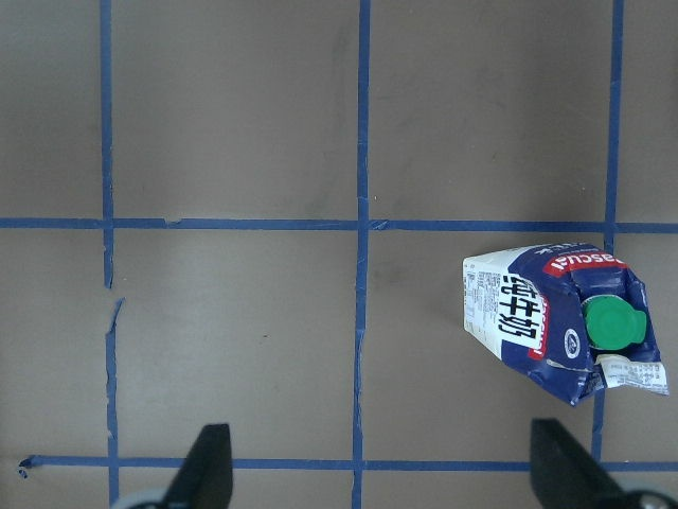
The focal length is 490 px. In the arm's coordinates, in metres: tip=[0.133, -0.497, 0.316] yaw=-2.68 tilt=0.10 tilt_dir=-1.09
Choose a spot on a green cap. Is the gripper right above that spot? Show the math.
Green cap: at (616, 326)
Going straight down, the gripper lands at: (355, 310)
Gap right in the picture ~ 0.148 m
Gap up in the picture ~ 0.012 m, ignoring height (the point only appears below the landing spot because of the viewpoint)
Picture right, in the arm's axes = (cos(yaw), sin(yaw)) = (cos(-2.68), sin(-2.68)) = (-0.895, -0.445)
Picture up, in the arm's axes = (-sin(yaw), cos(yaw)) = (0.445, -0.895)
Move = gap right * picture right + gap up * picture up = 0.148 * (-0.895, -0.445) + 0.012 * (0.445, -0.895) = (-0.127, -0.077) m
New position = tip + move = (0.133, -0.497) + (-0.127, -0.077) = (0.006, -0.574) m
Length of the move = sqrt((-0.127)**2 + (-0.077)**2) = 0.149 m
Lined up (within 0.02 m)? 0.149 >= 0.02, so no
